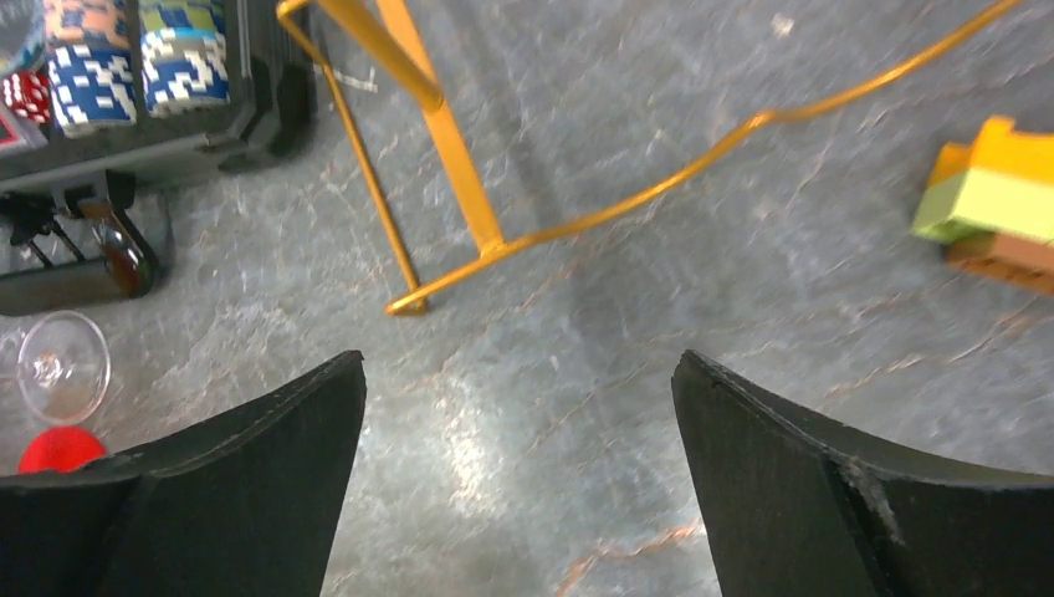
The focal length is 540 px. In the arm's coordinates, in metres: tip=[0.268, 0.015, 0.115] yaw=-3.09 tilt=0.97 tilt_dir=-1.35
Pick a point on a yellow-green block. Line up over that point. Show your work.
Yellow-green block: pixel (986, 199)
Spot straight below the gripper: (576, 348)
Offset right in the image ≈ 0.155 m
Offset up in the image ≈ 0.055 m
Image right, in the arm's axes = (cos(yaw), sin(yaw)) = (cos(-3.09), sin(-3.09)) = (-0.999, -0.052)
Image up, in the arm's axes = (-sin(yaw), cos(yaw)) = (0.052, -0.999)
Move = offset right × image right + offset up × image up = 0.155 × (-0.999, -0.052) + 0.055 × (0.052, -0.999) = (-0.152, -0.063) m
New position = tip + move = (0.268, 0.015) + (-0.152, -0.063) = (0.116, -0.048) m
Distance to move = √((-0.152)² + (-0.063)²) = 0.165 m
Lined up already (within 0.02 m)? 0.165 ≥ 0.02, so no
